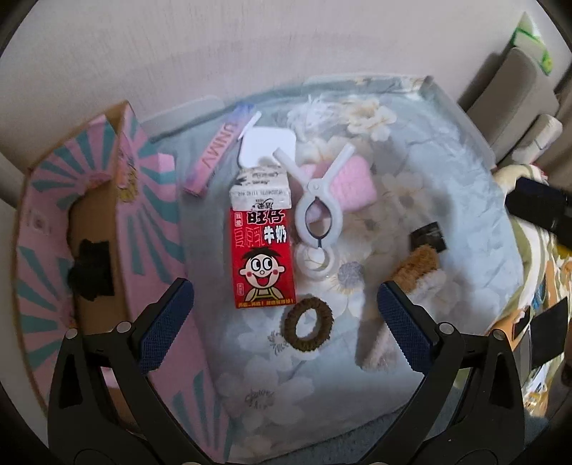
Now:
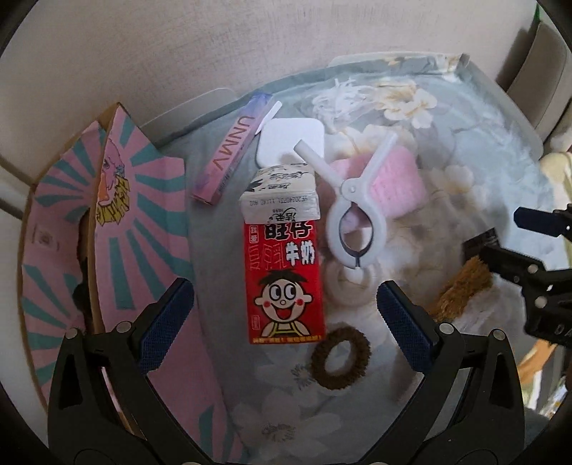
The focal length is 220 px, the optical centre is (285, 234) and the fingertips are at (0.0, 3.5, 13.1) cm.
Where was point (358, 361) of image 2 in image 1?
[323, 326]
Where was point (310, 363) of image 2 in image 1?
[283, 329]
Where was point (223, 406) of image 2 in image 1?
[209, 375]
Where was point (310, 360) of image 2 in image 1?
[283, 326]
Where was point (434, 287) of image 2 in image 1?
[386, 268]
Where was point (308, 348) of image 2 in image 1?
[282, 316]
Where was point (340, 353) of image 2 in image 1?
[308, 321]
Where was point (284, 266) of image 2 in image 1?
[263, 245]
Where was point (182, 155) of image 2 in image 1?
[172, 152]
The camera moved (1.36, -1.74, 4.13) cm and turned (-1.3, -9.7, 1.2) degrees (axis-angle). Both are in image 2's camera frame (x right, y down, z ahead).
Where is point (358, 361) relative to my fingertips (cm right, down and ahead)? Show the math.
In image 1: (323, 326)
Lens distortion: too large to triangulate
Depth by eye ~ 14.8 cm
Right of the camera ~ 5.8 cm
Down from the camera ~ 10.1 cm
From the fingertips = (right, down, depth) - fingertips = (5.8, 10.1, 14.8) - (0.0, 3.5, 13.1) = (5.8, 6.6, 1.7) cm
Is that point where the fingertips would close? no
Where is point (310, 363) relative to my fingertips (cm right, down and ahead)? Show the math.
In image 1: (283, 329)
Lens distortion: too large to triangulate
Depth by eye ~ 15.3 cm
Right of the camera ~ 2.0 cm
Down from the camera ~ 10.2 cm
From the fingertips = (right, down, depth) - fingertips = (2.0, 10.2, 15.3) - (0.0, 3.5, 13.1) = (2.0, 6.7, 2.2) cm
Is that point where the fingertips would close? no
